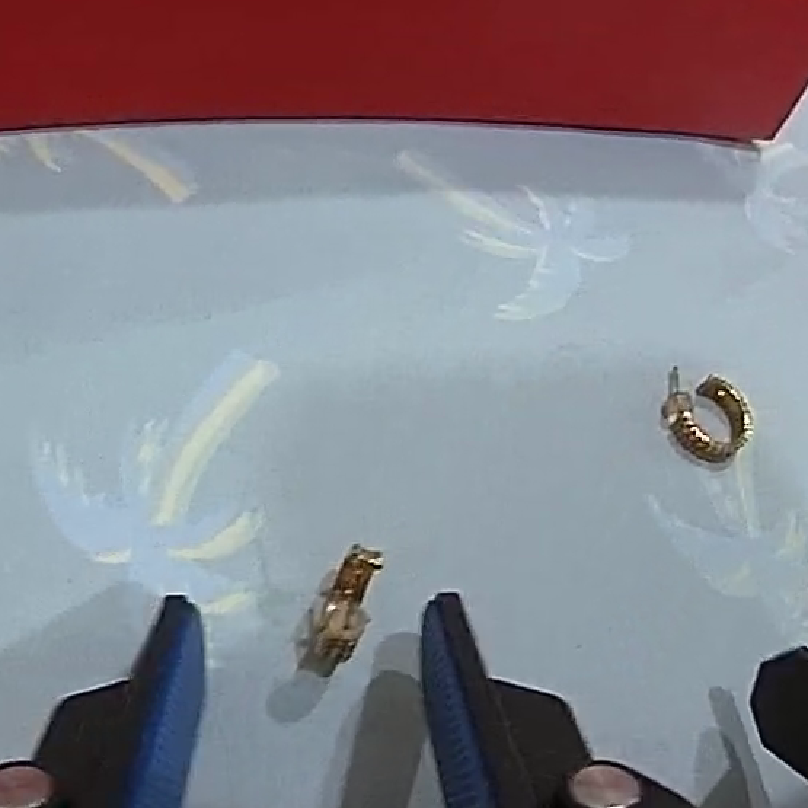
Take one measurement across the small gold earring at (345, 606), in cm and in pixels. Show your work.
Actual size ≈ 2.0 cm
Endpoints: (315, 668), (373, 551)
Size in pixels = √((373 − 315)² + (668 − 551)²) = 131 px
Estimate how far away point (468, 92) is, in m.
0.19
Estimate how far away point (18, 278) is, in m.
0.16
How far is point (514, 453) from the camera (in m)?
0.15
